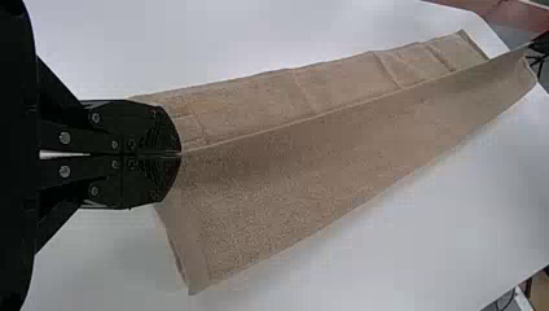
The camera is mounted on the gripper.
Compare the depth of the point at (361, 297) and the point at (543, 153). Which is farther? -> The farther one is the point at (543, 153).
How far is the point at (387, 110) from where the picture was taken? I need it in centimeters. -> I'd say 40.6 cm.
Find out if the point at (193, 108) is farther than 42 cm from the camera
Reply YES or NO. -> NO
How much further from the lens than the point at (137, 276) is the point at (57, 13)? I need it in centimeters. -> Just about 8.7 cm.
